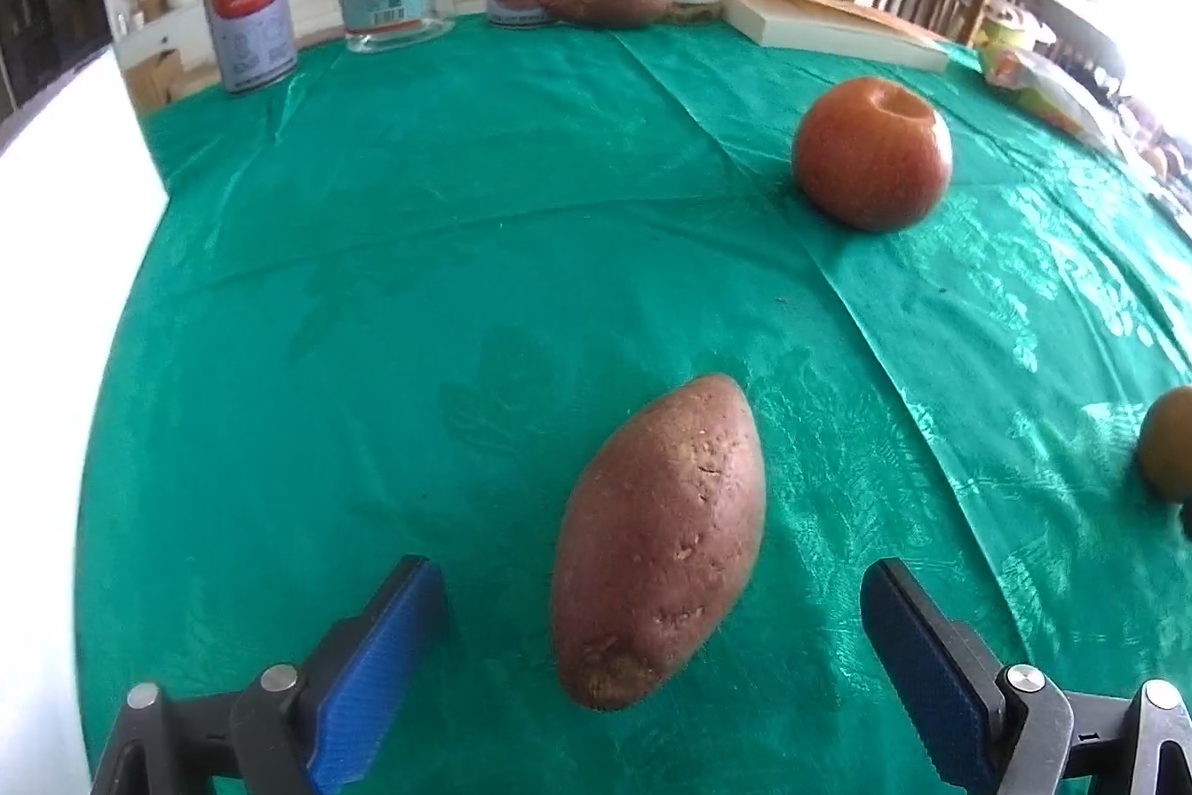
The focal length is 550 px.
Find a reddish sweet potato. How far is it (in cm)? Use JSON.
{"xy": [659, 538], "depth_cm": 9.1}
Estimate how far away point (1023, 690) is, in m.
0.06
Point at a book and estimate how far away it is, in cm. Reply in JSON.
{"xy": [846, 27], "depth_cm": 34.0}
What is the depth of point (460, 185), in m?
0.20
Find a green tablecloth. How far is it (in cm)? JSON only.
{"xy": [393, 356], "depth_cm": 14.9}
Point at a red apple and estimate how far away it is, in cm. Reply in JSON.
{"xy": [872, 152], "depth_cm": 17.5}
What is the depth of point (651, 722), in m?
0.10
